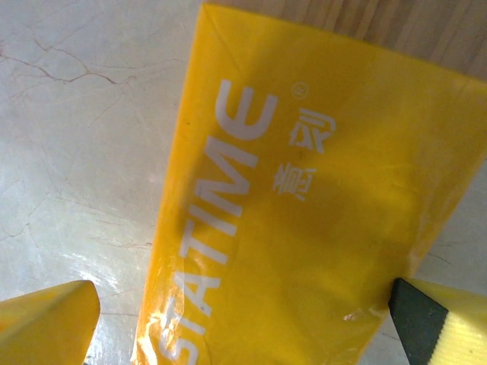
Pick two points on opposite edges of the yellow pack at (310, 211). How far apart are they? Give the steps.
True span ≈ 8.0 cm
Opposite edges: (165, 182), (435, 237)
Span in pixels = √((435 - 165)² + (237 - 182)²) = 276 px
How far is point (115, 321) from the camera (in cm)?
14.8
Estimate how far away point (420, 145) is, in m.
0.069
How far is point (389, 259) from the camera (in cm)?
8.3
